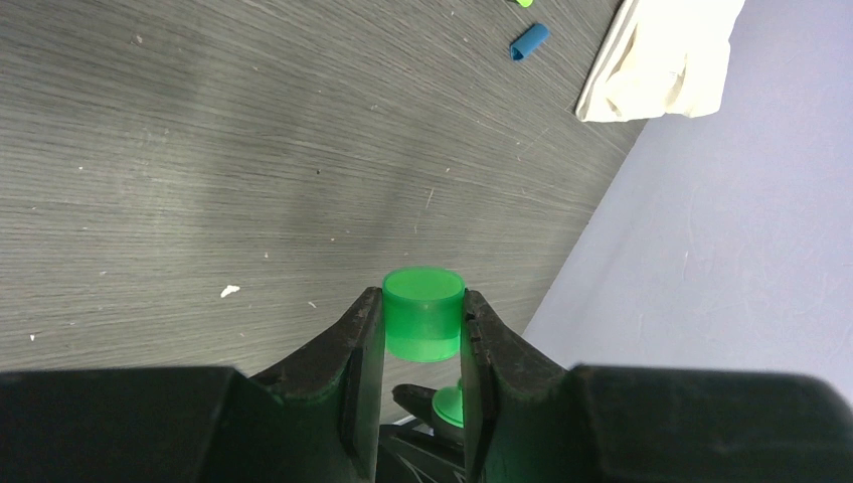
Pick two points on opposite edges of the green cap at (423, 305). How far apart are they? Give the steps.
True span: about 3.0 cm
Edges: (423, 267), (423, 361)
Span in the image = 361 - 267 = 94 px
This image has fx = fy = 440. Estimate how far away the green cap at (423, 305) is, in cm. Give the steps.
Distance from the camera = focal length * true span / span in the image = 440 * 3.0 / 94 = 14.0 cm
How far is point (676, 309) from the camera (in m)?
0.590
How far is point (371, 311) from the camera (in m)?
0.116
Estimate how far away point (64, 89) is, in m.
0.148
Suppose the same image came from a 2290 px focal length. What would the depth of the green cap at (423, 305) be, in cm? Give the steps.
Distance from the camera = focal length * true span / span in the image = 2290 * 3.0 / 94 = 73.1 cm
